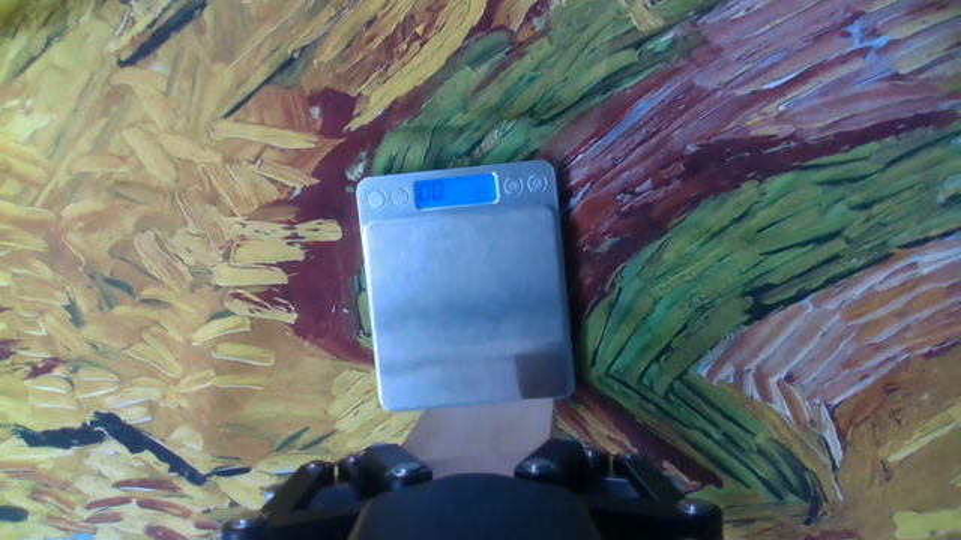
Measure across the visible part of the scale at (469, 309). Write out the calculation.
Actual size ~ 10.0 cm
Edge pixels: (368, 297), (565, 277)
Apparent size = sqrt((565 - 368)**2 + (297 - 277)**2) = 198 px
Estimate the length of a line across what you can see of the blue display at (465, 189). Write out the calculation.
Actual size ~ 4.2 cm
Edge pixels: (414, 195), (496, 187)
Apparent size = sqrt((496 - 414)**2 + (195 - 187)**2) = 82 px
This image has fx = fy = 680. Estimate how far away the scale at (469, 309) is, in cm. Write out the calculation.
Depth = focal length * actual size / apparent size = 680 * 10.0 / 198 = 34.3 cm
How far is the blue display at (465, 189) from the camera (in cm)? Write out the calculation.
Depth = focal length * actual size / apparent size = 680 * 4.2 / 82 = 34.8 cm
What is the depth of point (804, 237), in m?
0.34
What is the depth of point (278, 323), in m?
0.36
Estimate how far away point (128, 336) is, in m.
0.37
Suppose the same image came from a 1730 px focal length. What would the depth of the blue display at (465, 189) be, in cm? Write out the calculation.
Depth = focal length * actual size / apparent size = 1730 * 4.2 / 82 = 88.6 cm
